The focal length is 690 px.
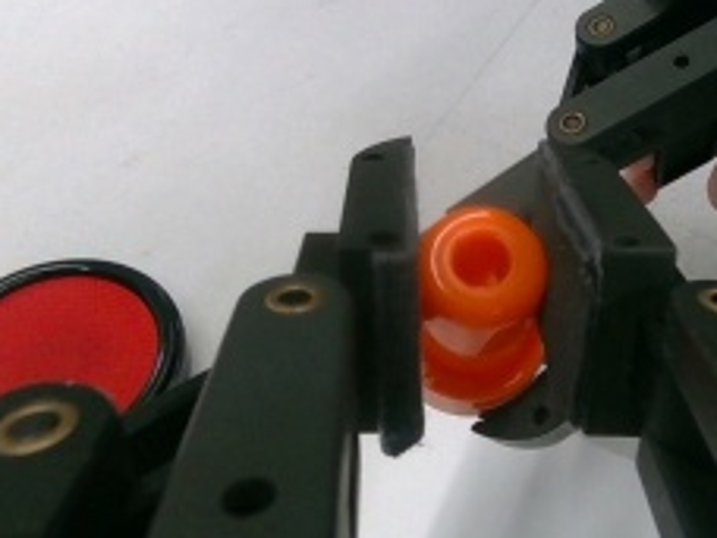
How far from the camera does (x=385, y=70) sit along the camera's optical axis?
29.9 cm

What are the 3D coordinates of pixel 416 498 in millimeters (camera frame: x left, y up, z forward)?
(-16, -63, 186)

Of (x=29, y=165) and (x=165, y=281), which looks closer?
(x=165, y=281)

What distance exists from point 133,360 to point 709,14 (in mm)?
167

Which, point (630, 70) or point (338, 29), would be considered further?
point (338, 29)

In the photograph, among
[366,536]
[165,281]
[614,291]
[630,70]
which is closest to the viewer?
[614,291]

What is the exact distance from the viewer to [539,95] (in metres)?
0.291

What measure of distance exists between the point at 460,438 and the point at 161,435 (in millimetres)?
135

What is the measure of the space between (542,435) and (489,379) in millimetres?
12

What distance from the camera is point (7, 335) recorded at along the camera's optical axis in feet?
0.661

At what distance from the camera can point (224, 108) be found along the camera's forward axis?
0.280 metres

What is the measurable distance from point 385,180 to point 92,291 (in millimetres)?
142

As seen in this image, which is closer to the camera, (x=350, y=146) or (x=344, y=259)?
(x=344, y=259)

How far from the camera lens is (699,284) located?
0.075 meters

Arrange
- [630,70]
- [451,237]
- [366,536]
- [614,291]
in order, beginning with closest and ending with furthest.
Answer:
[614,291] → [451,237] → [630,70] → [366,536]

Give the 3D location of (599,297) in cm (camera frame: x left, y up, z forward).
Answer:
(-2.9, -0.3, 8.0)

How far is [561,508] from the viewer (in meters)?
0.185

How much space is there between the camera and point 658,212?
25.2 cm

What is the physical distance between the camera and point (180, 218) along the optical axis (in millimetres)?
244

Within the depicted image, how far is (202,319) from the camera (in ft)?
0.721

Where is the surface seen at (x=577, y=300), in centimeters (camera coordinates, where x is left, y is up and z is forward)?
(-2.8, -0.4, 8.5)

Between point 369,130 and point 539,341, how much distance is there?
0.186 m

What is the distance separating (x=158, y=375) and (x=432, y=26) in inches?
8.30
